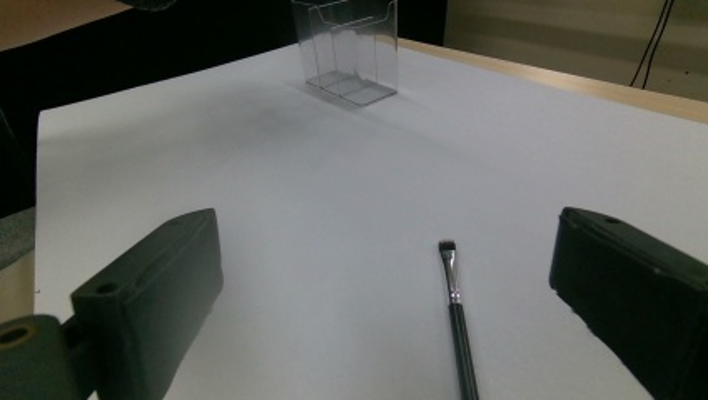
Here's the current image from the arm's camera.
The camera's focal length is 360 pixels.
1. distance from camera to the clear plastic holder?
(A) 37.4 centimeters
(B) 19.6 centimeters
(A) 37.4 centimeters
